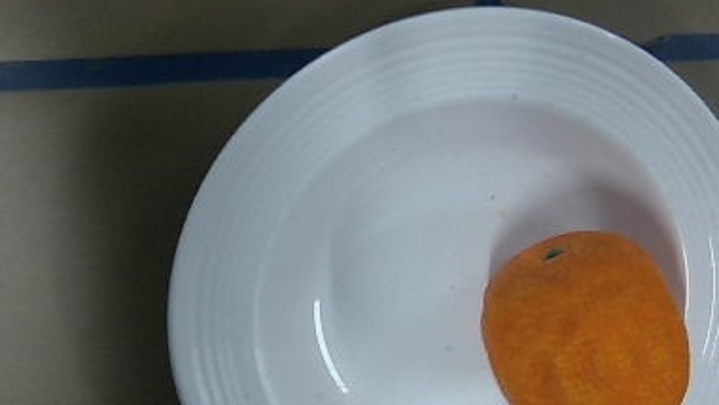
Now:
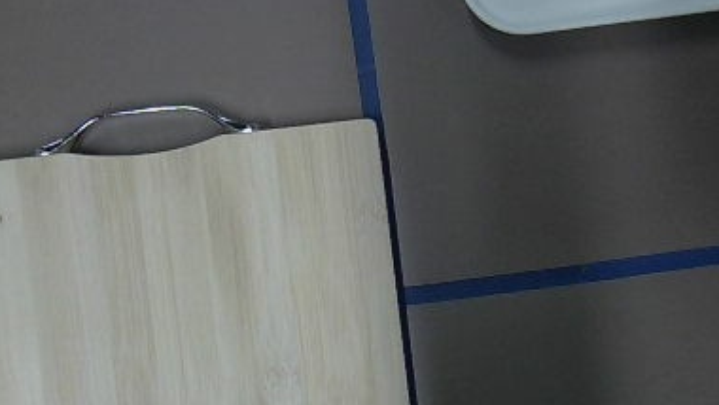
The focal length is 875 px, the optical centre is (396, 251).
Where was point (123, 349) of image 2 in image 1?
out of view
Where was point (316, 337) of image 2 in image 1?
out of view
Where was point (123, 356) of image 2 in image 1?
out of view
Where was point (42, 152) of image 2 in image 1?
out of view
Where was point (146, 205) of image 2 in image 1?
out of view
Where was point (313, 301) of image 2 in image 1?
out of view
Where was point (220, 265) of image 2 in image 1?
out of view
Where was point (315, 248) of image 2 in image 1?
out of view
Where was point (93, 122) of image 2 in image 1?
out of view
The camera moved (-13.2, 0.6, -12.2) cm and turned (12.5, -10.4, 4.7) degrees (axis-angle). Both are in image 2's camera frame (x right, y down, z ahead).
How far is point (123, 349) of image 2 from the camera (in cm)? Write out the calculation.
Match in image 1: out of view, so can't triangulate
Depth ~ 45.3 cm
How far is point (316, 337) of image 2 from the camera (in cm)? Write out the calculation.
Match in image 1: out of view, so can't triangulate
Depth ~ 45.6 cm
